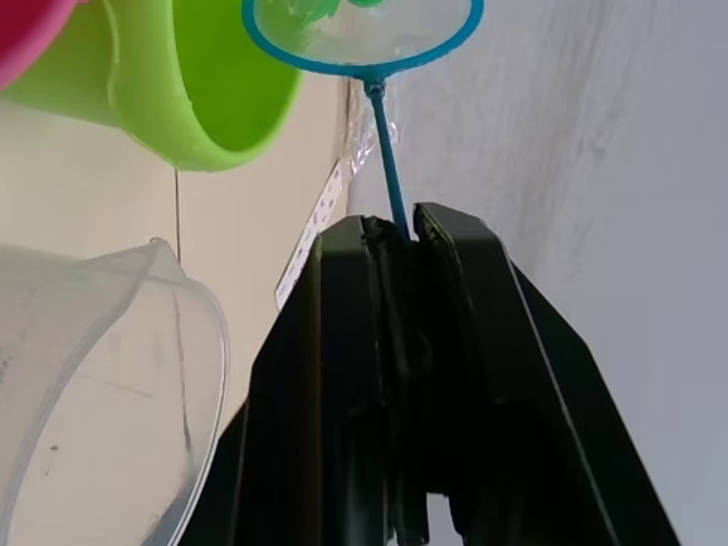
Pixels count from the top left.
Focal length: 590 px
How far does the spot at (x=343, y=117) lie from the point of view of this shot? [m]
0.640 m.

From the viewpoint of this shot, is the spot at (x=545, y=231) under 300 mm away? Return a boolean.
False

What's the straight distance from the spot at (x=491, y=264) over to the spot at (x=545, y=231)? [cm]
69.8 cm.

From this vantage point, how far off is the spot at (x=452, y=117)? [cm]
70.0 cm.

